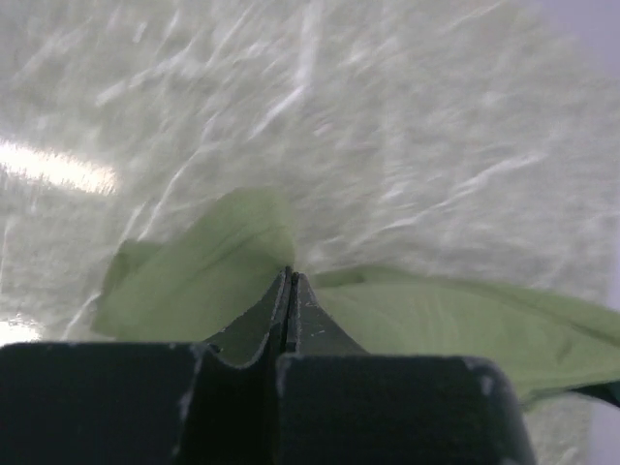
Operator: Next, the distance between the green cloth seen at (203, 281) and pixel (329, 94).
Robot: 22.2 cm
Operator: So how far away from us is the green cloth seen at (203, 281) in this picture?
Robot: 32.4 cm
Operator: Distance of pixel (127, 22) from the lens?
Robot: 29.8 cm
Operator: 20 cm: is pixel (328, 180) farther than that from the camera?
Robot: yes
